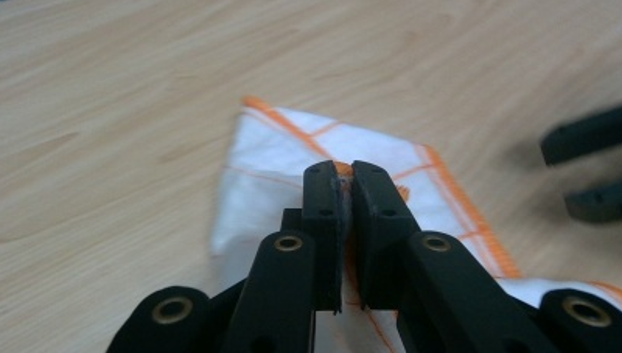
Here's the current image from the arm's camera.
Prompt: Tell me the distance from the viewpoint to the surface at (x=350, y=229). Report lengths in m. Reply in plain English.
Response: Roughly 0.10 m.

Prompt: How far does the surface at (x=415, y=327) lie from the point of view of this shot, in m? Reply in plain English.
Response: Maybe 0.07 m.

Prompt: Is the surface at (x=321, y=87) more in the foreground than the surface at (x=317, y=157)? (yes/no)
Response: No.

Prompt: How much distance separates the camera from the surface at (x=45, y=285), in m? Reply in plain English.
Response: I'd estimate 0.16 m.

